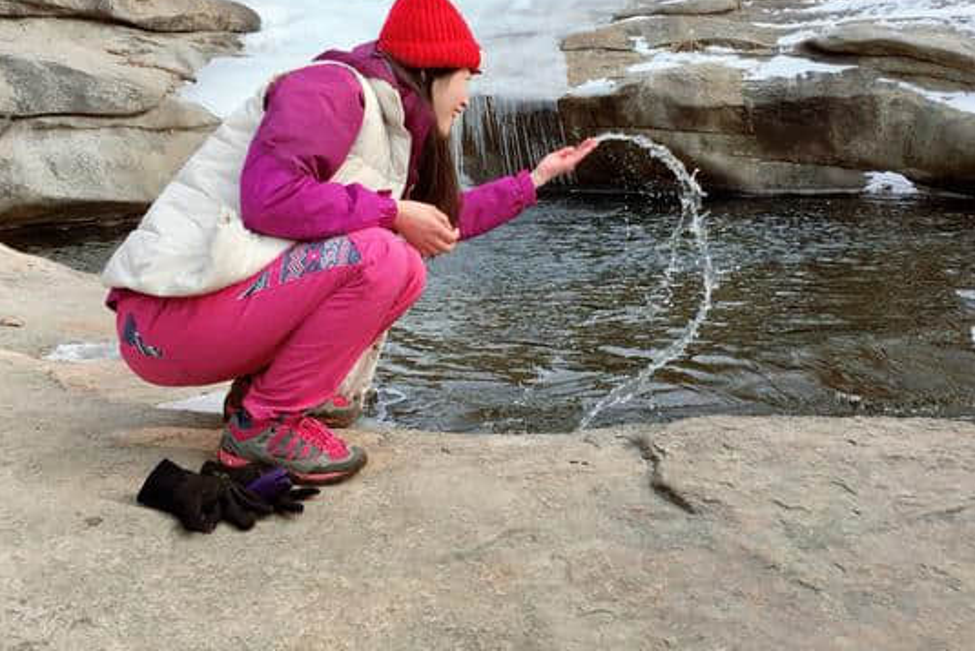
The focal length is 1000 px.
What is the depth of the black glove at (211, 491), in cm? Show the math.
Edge pixels: (136, 499), (268, 505)
Actual size ≈ 23.0 cm
Apparent size = √((268 − 136)² + (505 − 499)²) = 132 px
Distance from the camera = focal length × actual size / apparent size = 1000 × 23.0 / 132 = 174.2 cm
